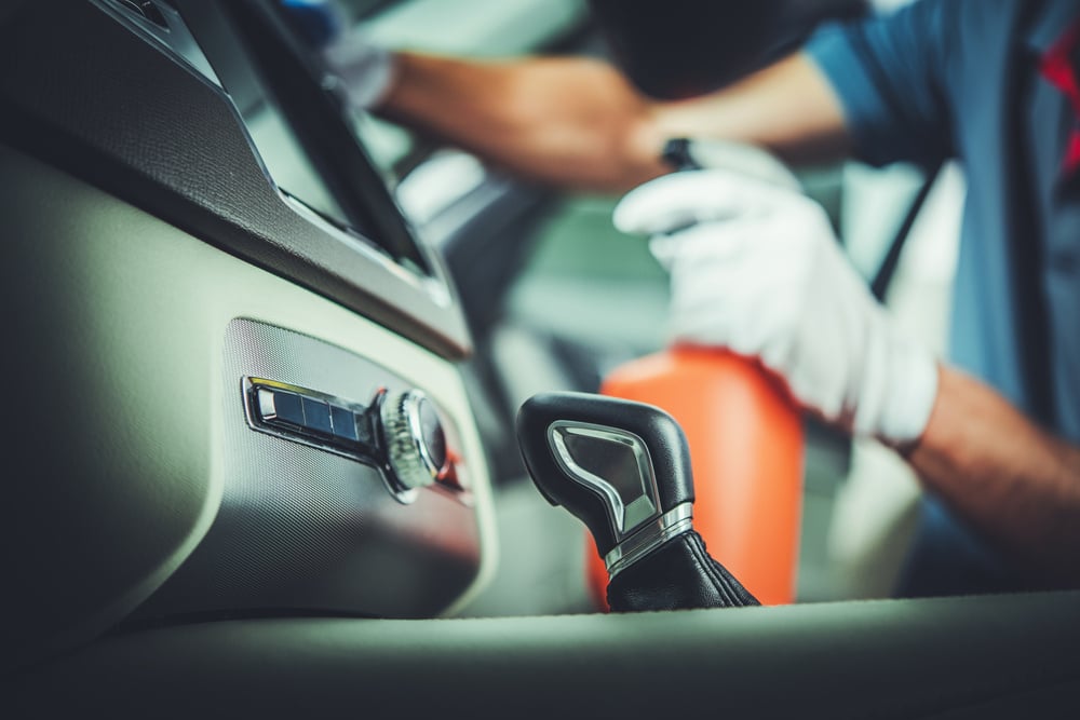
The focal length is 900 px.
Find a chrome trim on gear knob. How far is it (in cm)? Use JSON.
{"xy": [649, 539], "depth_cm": 38.0}
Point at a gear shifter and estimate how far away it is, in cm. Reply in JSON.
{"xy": [628, 498], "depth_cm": 38.3}
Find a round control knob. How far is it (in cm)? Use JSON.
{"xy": [413, 438], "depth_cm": 45.3}
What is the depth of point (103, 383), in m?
0.339
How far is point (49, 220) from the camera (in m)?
0.336
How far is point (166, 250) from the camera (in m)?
0.371
